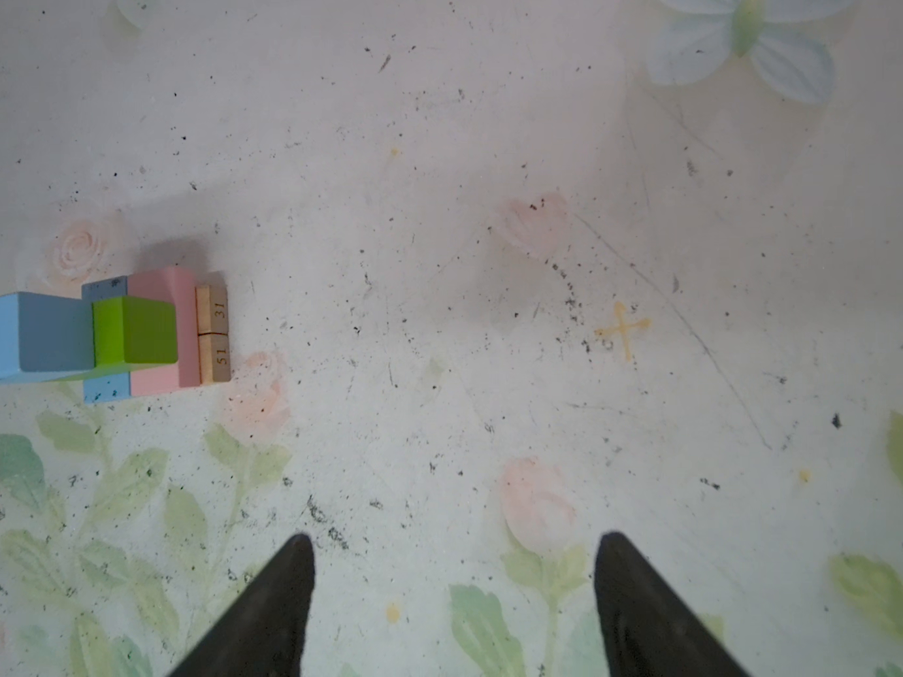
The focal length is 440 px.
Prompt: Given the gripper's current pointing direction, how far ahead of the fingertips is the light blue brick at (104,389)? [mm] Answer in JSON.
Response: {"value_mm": 126}

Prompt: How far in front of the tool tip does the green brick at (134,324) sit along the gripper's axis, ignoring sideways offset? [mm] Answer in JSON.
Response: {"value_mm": 116}

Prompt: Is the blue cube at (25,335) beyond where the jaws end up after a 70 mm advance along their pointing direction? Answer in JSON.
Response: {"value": true}

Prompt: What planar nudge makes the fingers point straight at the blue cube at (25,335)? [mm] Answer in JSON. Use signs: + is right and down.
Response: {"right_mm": -164, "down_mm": -2}

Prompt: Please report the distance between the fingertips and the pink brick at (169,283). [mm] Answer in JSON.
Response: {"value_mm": 207}

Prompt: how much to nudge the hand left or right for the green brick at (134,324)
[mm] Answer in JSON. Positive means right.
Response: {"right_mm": -144}

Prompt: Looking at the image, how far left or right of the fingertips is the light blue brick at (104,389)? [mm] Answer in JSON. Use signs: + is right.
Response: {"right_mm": -179}

